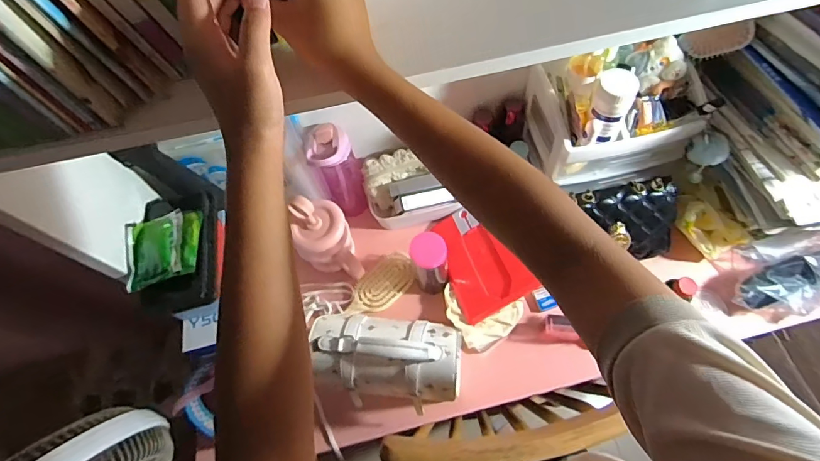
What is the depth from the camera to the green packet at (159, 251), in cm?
55.6
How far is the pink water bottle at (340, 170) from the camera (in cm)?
75.9
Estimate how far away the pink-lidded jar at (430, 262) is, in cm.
70.7
